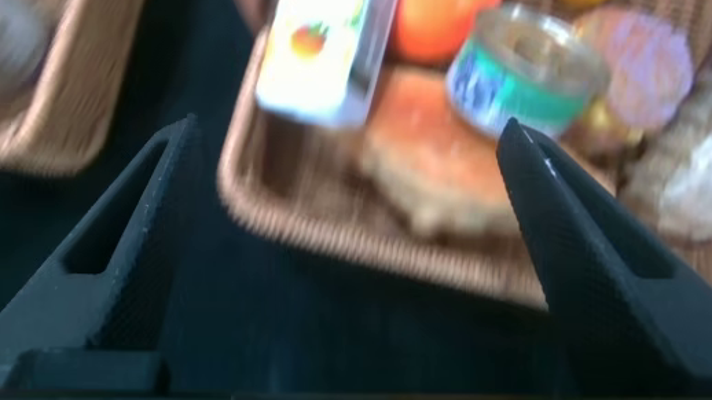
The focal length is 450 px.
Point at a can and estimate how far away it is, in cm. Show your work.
Location: (528, 74)
Edge pixels: (464, 45), (585, 109)
Span in pixels = sqrt((585 - 464)^2 + (109 - 45)^2) = 137 px
Physical span: about 5.9 cm
Distance = focal length * physical span / span in pixels = 450 * 5.9 / 137 = 19.4 cm
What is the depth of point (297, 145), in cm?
26.5
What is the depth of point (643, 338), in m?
0.073
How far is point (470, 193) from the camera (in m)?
0.207
